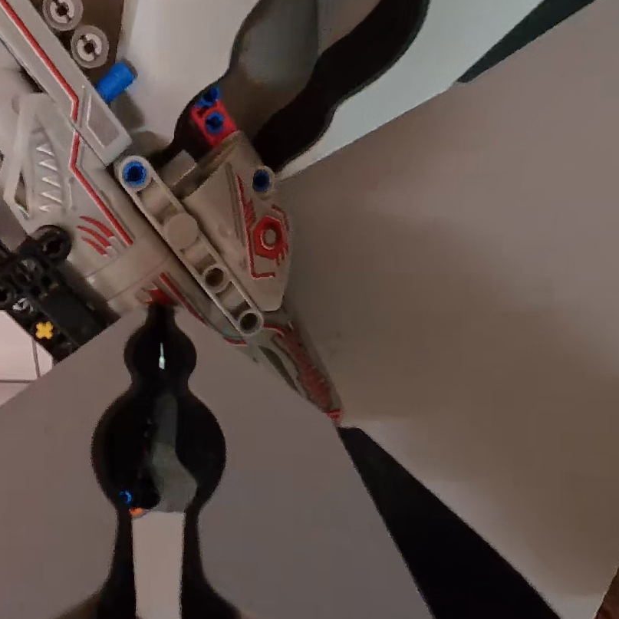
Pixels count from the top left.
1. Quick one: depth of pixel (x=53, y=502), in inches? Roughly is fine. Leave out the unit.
3
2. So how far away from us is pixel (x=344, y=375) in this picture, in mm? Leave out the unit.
240
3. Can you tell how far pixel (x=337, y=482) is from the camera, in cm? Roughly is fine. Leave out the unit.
9
